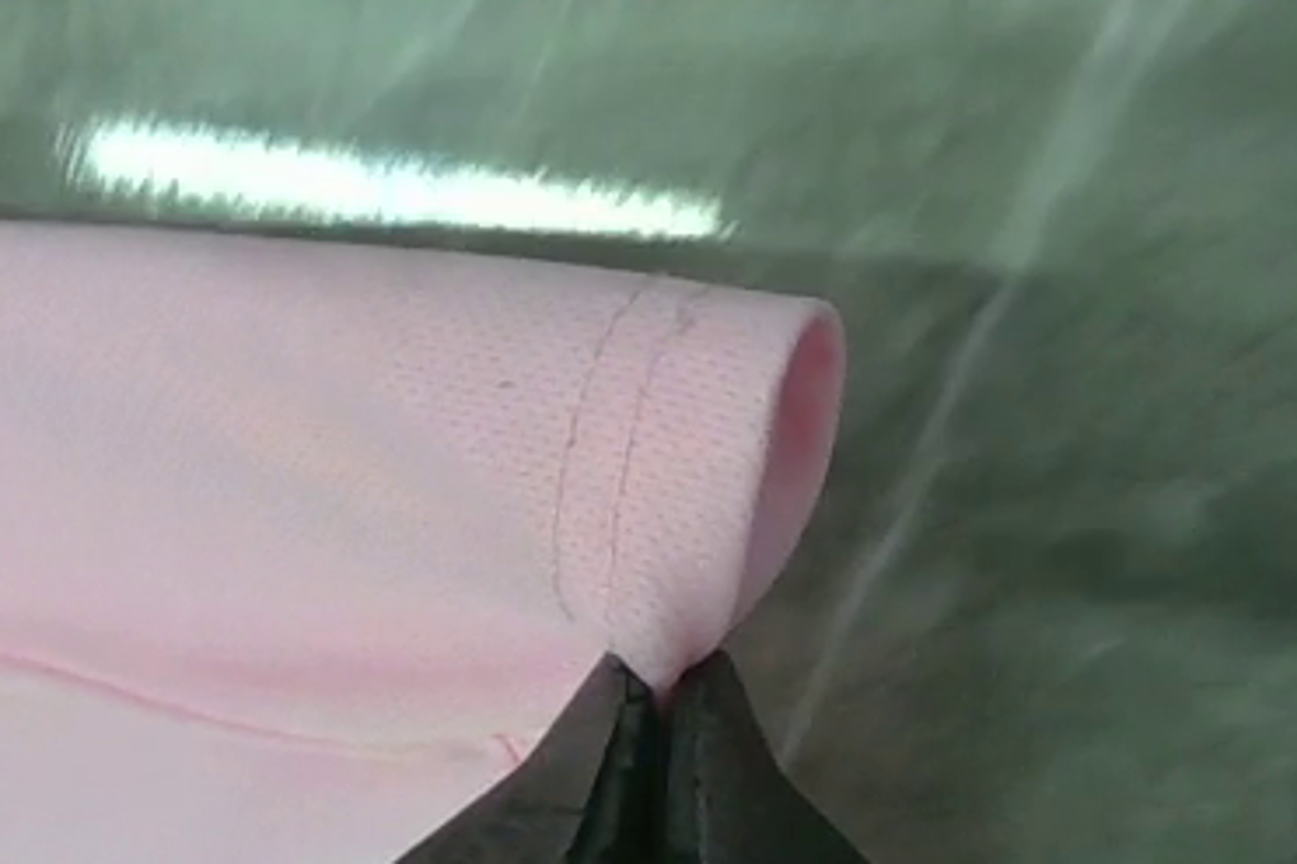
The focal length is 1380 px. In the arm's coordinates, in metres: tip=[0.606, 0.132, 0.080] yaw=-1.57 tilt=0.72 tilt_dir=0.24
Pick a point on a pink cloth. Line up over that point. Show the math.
Pink cloth: pixel (33, 568)
Going straight down, the gripper lands at: (767, 560)
Error right in the picture ≈ -0.113 m
Error up in the picture ≈ -0.003 m
Picture right, in the arm's axes = (cos(yaw), sin(yaw)) = (cos(-1.57), sin(-1.57)) = (0.001, -1.000)
Picture up, in the arm's axes = (-sin(yaw), cos(yaw)) = (1.000, 0.001)
Move = error right × picture right + error up × picture up = -0.113 × (0.001, -1.000) + (-0.003) × (1.000, 0.001) = (-0.003, 0.113) m
New position = tip + move = (0.606, 0.132) + (-0.003, 0.113) = (0.603, 0.245) m
Length of the move = √((-0.003)² + 0.113²) = 0.113 m
Lined up already (within 0.02 m)? 0.113 ≥ 0.02, so no
